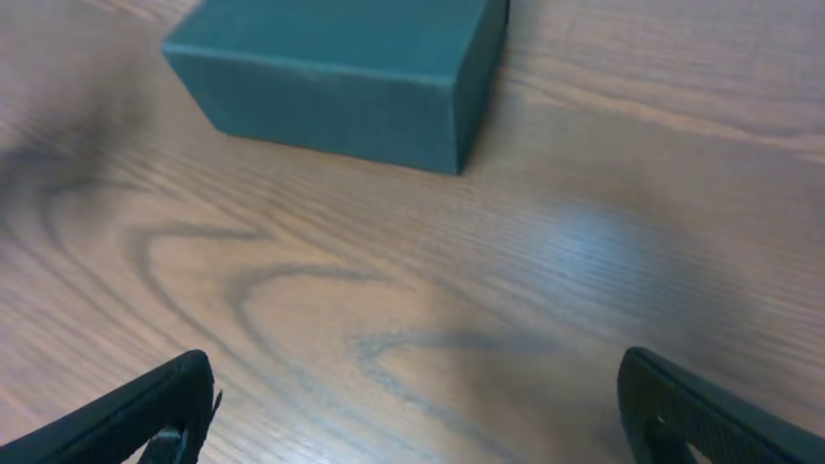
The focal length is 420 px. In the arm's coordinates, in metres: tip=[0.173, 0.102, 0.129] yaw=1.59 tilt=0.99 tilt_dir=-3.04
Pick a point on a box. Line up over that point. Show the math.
Box: at (353, 77)
Where the gripper would land: (445, 442)
Error right in the image ~ -0.041 m
Error up in the image ~ 0.182 m
Image right, in the arm's axes = (cos(yaw), sin(yaw)) = (cos(1.59), sin(1.59)) = (-0.019, 1.000)
Image up, in the arm's axes = (-sin(yaw), cos(yaw)) = (-1.000, -0.019)
Move = error right * image right + error up * image up = -0.041 * (-0.019, 1.000) + 0.182 * (-1.000, -0.019) = (-0.181, -0.044) m
New position = tip + move = (0.173, 0.102) + (-0.181, -0.044) = (-0.008, 0.058) m
Distance to move = sqrt((-0.181)**2 + (-0.044)**2) = 0.186 m
Already lined up (within 0.02 m)? 0.186 >= 0.02, so no
